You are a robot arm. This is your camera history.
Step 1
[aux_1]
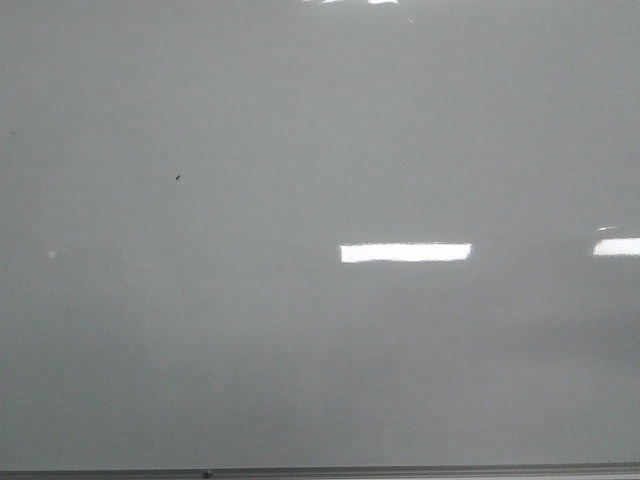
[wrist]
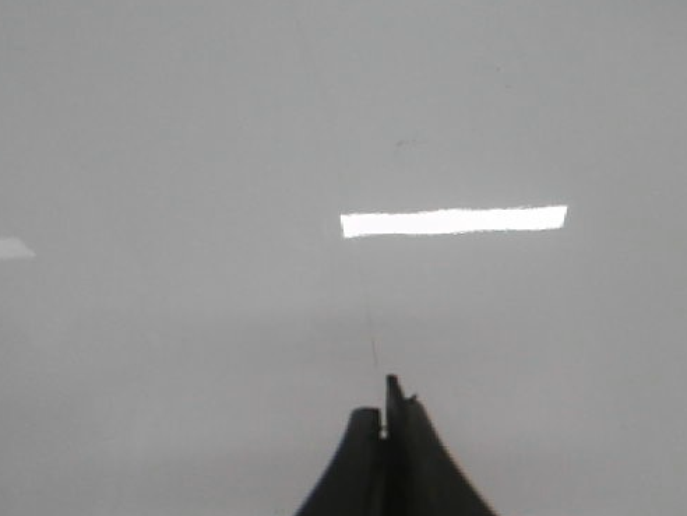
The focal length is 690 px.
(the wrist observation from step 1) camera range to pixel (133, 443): 31.8 centimetres
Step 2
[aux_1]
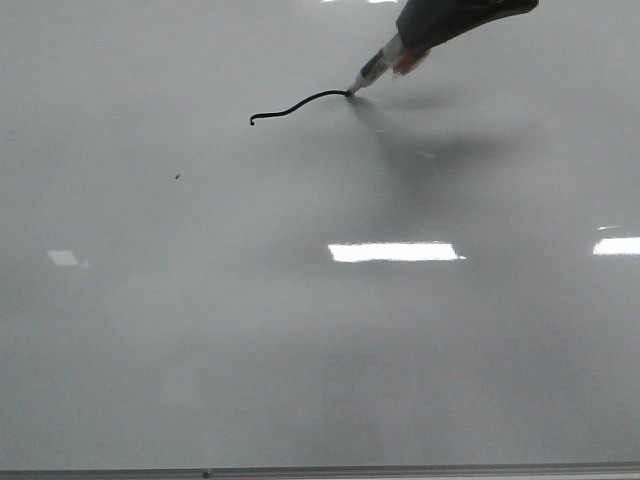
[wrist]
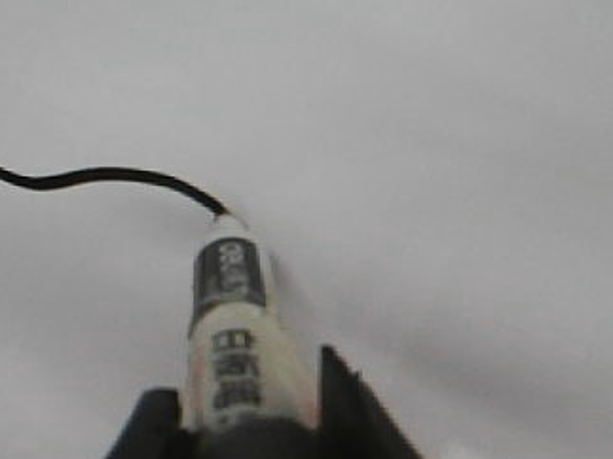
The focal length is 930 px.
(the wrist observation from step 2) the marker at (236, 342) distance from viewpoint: 13.5 centimetres
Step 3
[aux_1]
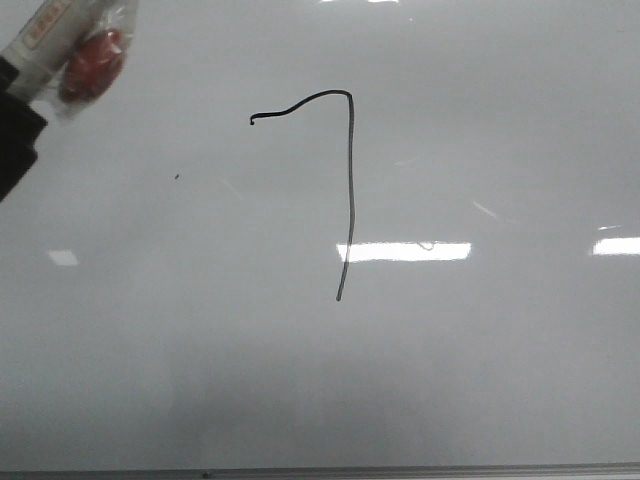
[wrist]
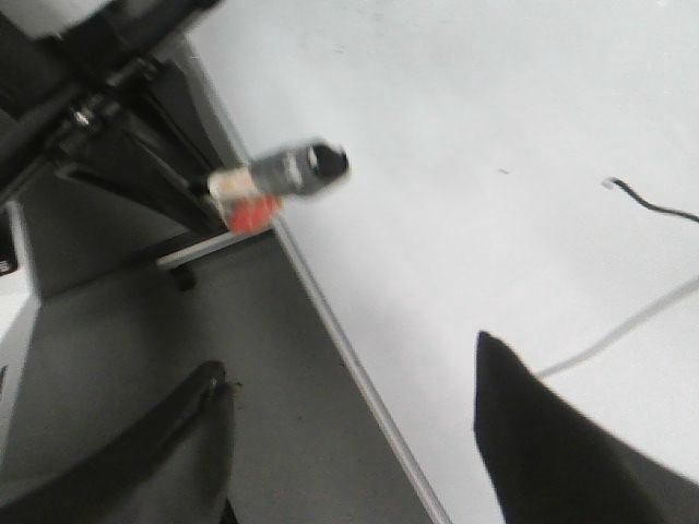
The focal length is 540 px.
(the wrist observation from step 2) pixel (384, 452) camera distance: 9.3 centimetres
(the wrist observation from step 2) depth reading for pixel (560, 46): 19.1 centimetres
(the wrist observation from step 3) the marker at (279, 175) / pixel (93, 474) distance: 13.9 centimetres
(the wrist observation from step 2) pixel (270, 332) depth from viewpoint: 14.6 centimetres
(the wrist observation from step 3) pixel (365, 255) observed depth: 49.4 centimetres
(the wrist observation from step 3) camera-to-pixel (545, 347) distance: 37.5 centimetres
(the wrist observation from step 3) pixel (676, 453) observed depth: 31.6 centimetres
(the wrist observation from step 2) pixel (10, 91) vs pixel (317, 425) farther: pixel (10, 91)
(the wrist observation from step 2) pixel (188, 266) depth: 21.5 centimetres
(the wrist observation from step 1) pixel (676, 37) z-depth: 30.6 centimetres
